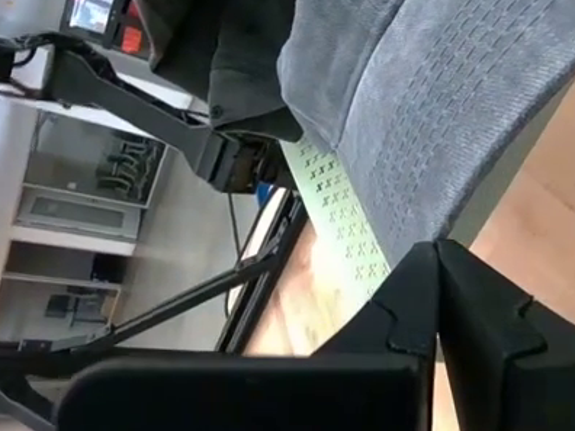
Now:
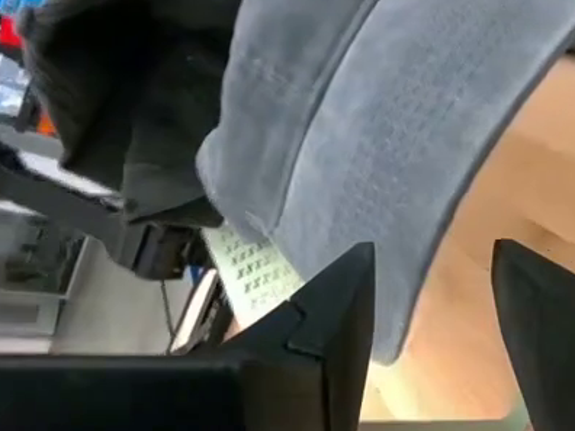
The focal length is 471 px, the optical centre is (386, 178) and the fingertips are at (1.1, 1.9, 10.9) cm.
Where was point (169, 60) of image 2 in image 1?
out of view
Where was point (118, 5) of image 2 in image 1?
out of view
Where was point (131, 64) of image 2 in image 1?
out of view
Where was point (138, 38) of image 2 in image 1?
out of view
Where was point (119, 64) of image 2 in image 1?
out of view
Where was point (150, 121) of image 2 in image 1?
[235, 27]
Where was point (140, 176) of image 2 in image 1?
[225, 83]
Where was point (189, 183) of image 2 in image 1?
[271, 93]
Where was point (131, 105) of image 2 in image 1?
[219, 9]
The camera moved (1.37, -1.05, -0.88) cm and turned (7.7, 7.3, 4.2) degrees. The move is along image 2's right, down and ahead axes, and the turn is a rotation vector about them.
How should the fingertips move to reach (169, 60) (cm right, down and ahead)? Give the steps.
In image 1: out of view, so can't triangulate
Depth ≈ 29.2 cm
Right of the camera ≈ -13.6 cm
Down from the camera ≈ -7.4 cm
From the fingertips = (right, down, depth) - fingertips = (-13.6, -7.4, 29.2) - (1.1, 1.9, 10.9) = (-14.7, -9.3, 18.3) cm
Between the fingers? no
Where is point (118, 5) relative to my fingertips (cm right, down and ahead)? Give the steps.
In image 1: out of view, so can't triangulate
Depth ≈ 25.7 cm
Right of the camera ≈ -14.8 cm
Down from the camera ≈ -9.6 cm
From the fingertips = (right, down, depth) - fingertips = (-14.8, -9.6, 25.7) - (1.1, 1.9, 10.9) = (-15.9, -11.5, 14.8) cm
Between the fingers? no
